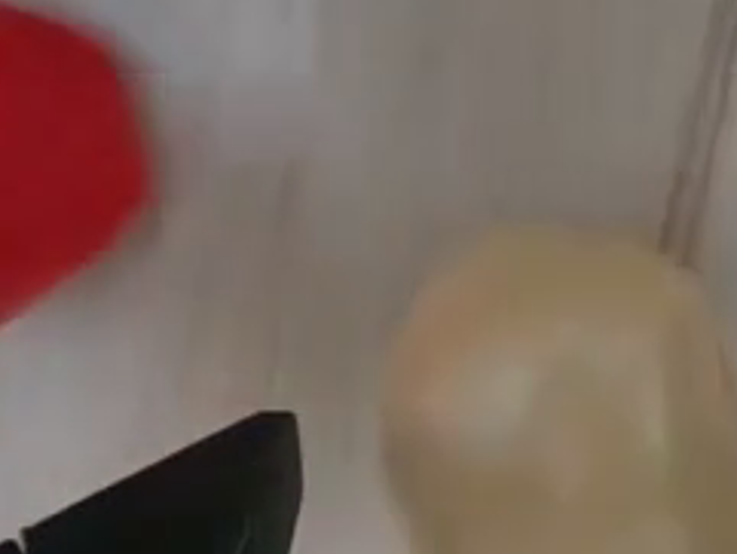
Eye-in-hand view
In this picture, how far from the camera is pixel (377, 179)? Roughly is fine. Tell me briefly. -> Approximately 13 centimeters.
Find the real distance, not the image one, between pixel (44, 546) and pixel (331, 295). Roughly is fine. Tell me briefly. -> Around 6 centimeters.
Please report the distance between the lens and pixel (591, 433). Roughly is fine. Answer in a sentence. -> The camera is 10 centimeters from pixel (591, 433).
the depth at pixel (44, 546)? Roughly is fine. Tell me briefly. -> Somewhere near 8 centimeters.
